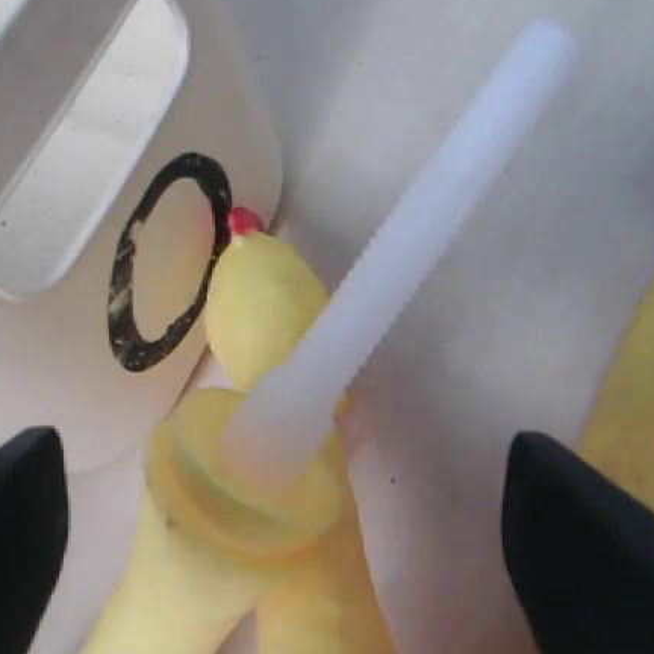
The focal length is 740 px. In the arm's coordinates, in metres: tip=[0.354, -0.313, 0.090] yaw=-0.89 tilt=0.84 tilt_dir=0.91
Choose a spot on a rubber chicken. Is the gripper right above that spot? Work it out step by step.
Rubber chicken: pixel (323, 630)
Going straight down, the gripper lands at: (314, 501)
Error right in the image: about -0.003 m
Error up in the image: about -0.021 m
Image right, in the arm's axes = (cos(yaw), sin(yaw)) = (cos(-0.89), sin(-0.89)) = (0.629, -0.777)
Image up, in the arm's axes = (-sin(yaw), cos(yaw)) = (0.777, 0.629)
Move = error right * image right + error up * image up = -0.003 * (0.629, -0.777) + (-0.021) * (0.777, 0.629) = (-0.018, -0.011) m
Target = tip + move = (0.354, -0.313) + (-0.018, -0.011) = (0.336, -0.324) m
Distance to move = sqrt((-0.018)^2 + (-0.011)^2) = 0.021 m
Lined up (within 0.02 m)? 0.021 >= 0.02, so no
